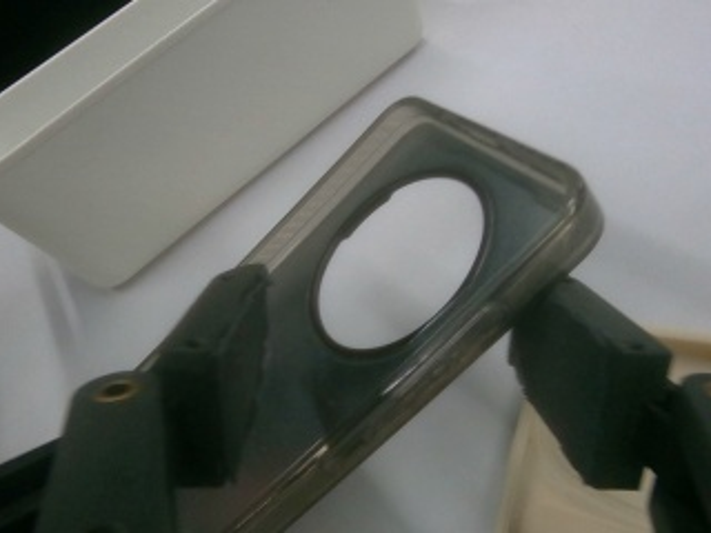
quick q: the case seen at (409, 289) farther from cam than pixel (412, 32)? No.
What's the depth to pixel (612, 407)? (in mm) 71 mm.
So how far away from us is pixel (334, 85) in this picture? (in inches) 11.2 in.
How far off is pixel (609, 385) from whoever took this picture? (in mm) 70 mm.
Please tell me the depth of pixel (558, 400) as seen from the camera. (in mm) 84 mm.
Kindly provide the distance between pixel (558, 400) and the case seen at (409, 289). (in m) 0.121 m.
